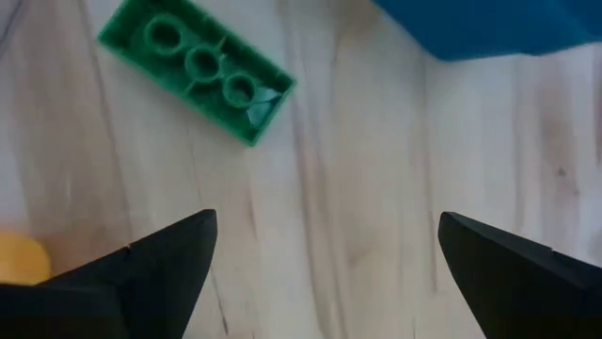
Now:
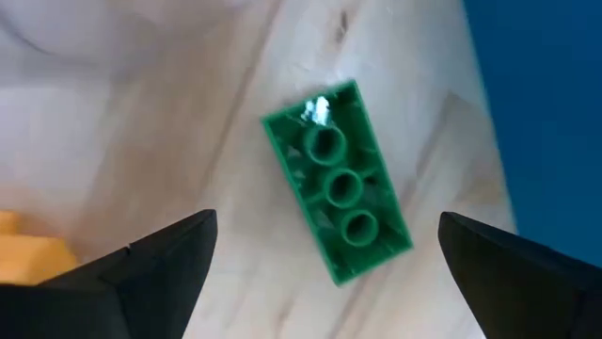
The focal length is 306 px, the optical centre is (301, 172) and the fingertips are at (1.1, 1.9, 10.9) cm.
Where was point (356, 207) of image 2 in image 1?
[227, 74]
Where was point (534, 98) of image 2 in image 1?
out of view
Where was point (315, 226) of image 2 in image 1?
[202, 105]
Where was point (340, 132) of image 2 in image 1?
[172, 18]
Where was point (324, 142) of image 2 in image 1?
[169, 33]
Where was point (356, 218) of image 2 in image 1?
[235, 82]
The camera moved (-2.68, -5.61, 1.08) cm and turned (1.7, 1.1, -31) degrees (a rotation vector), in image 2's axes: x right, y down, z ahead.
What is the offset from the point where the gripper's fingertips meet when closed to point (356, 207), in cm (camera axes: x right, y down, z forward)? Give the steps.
Match in image 1: (227, 74)
Lens distortion: small
Corrected for the turn = (227, 74) rotated by (-1.7, -1.1, 31) degrees = (280, 58)
Shift in y = 58 - 207 = -149 px
Pixels from centre = 58 - 172 = -114 px
Depth = (focal length * move down - pixels from centre * move ahead) / shift = (306 * (-5.61) - (-114) * 1.08) / (-149) = (-1716.66 - (-123.12)) / (-149) = -1593.54 / (-149) = 10.7 cm
Right of the camera = (x - centre x) * depth / focal length = (356 - 301) * 10.7 / 306 = 1.9 cm
Down from the camera = (y - centre y) * depth / focal length = (207 - 172) * 10.7 / 306 = 1.2 cm
From the fingertips = (right, down, depth) - fingertips = (1.9, 1.2, 10.7) - (1.1, 1.9, 10.9) = (0.8, -0.7, -0.2) cm
Between the fingers? yes
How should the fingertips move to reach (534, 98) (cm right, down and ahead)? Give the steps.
Match in image 1: out of view, so can't triangulate
Estimated depth ~ 10.6 cm
Right of the camera = (x - centre x) * depth / focal length = (534 - 301) * 10.6 / 306 = 8.1 cm
Down from the camera = (y - centre y) * depth / focal length = (98 - 172) * 10.6 / 306 = -2.6 cm
From the fingertips = (right, down, depth) - fingertips = (8.1, -2.6, 10.6) - (1.1, 1.9, 10.9) = (7.0, -4.5, -0.3) cm
Between the fingers? no
